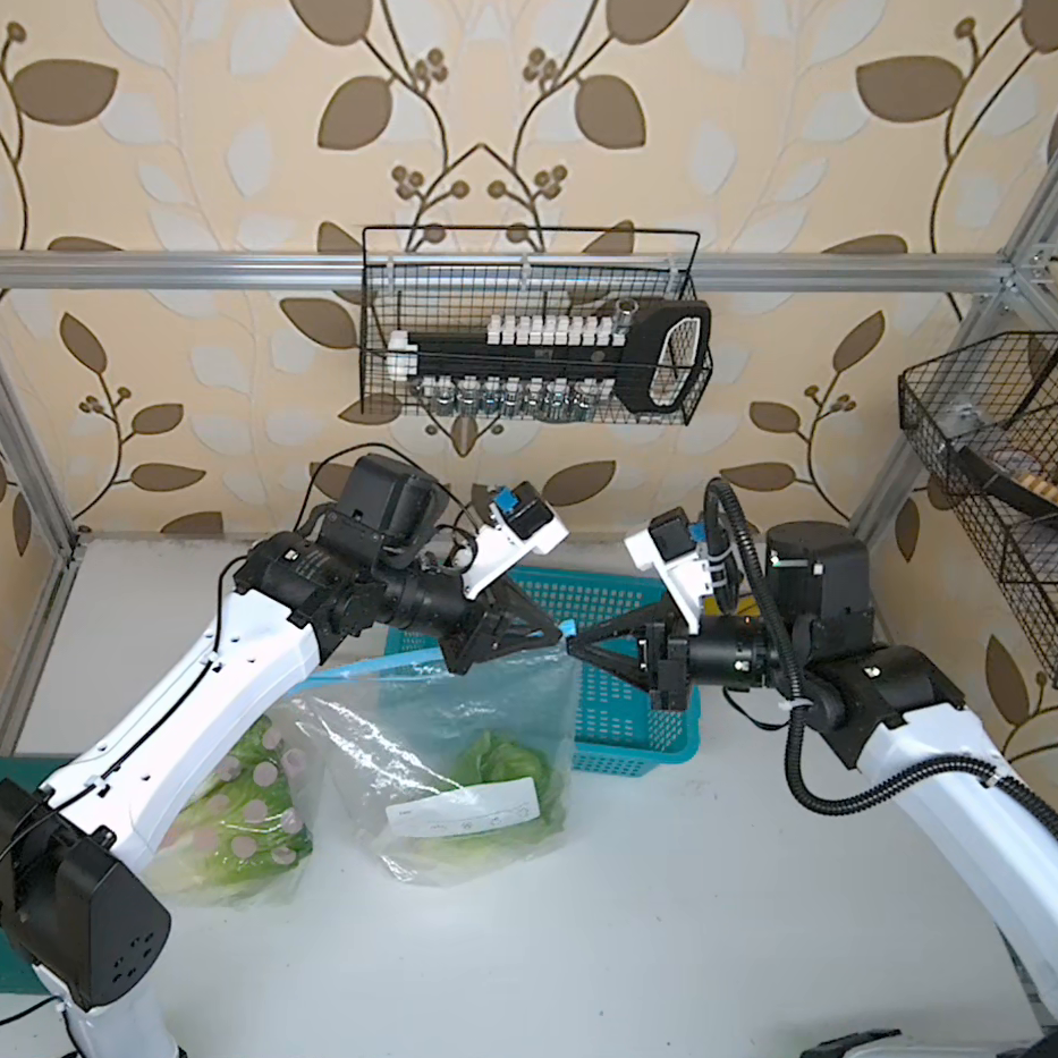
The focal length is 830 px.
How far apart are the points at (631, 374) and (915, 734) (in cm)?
48.3
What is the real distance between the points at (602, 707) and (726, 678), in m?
0.40
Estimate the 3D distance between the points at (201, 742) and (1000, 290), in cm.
99.6
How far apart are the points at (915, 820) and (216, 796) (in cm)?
63.5
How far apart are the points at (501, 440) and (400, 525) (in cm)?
57.6
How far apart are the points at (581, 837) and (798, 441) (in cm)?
61.8
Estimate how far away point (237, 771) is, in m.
0.89
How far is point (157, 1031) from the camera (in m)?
0.62
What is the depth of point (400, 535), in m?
0.61
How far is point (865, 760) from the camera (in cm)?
54.5
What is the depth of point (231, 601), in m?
0.54
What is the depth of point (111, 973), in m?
0.47
